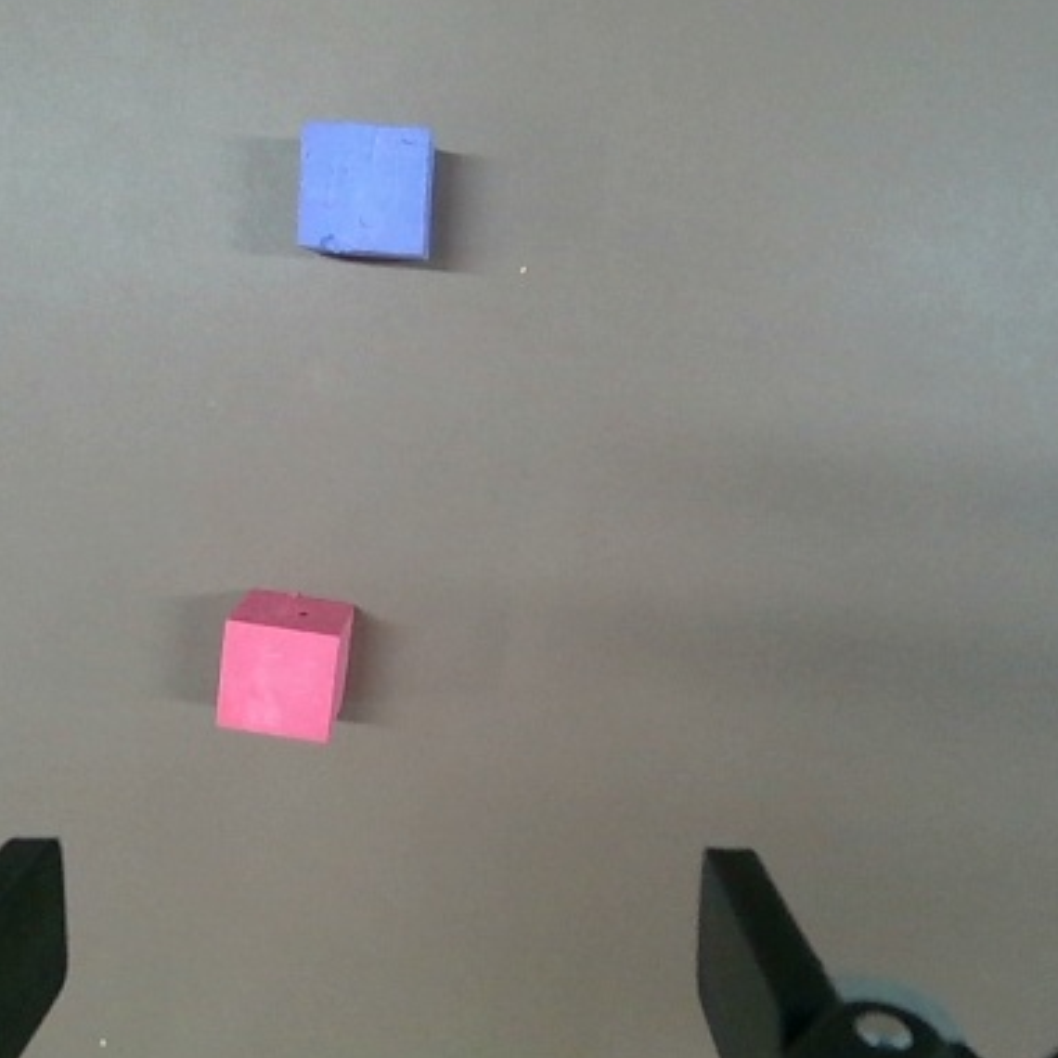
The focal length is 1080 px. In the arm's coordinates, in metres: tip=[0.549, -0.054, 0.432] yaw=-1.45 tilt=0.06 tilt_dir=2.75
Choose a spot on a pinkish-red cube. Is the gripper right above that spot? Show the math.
Pinkish-red cube: pixel (288, 666)
Where the gripper would land: (455, 507)
Error right in the image: about -0.085 m
Error up in the image: about -0.074 m
Image right, in the arm's axes = (cos(yaw), sin(yaw)) = (cos(-1.45), sin(-1.45)) = (0.121, -0.993)
Image up, in the arm's axes = (-sin(yaw), cos(yaw)) = (0.993, 0.121)
Move = error right * image right + error up * image up = -0.085 * (0.121, -0.993) + (-0.074) * (0.993, 0.121) = (-0.084, 0.075) m
New position = tip + move = (0.549, -0.054) + (-0.084, 0.075) = (0.465, 0.021) m
Length of the move = sqrt((-0.084)^2 + 0.075^2) = 0.113 m
Lined up (within 0.02 m)? 0.113 >= 0.02, so no
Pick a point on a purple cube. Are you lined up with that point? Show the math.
Purple cube: pixel (366, 190)
Where the gripper would land: (455, 507)
Error right in the image: about -0.038 m
Error up in the image: about 0.161 m
Image right, in the arm's axes = (cos(yaw), sin(yaw)) = (cos(-1.45), sin(-1.45)) = (0.121, -0.993)
Image up, in the arm's axes = (-sin(yaw), cos(yaw)) = (0.993, 0.121)
Move = error right * image right + error up * image up = -0.038 * (0.121, -0.993) + 0.161 * (0.993, 0.121) = (0.155, 0.057) m
New position = tip + move = (0.549, -0.054) + (0.155, 0.057) = (0.704, 0.003) m
Length of the move = sqrt(0.155^2 + 0.057^2) = 0.165 m
Lined up (within 0.02 m)? 0.165 >= 0.02, so no
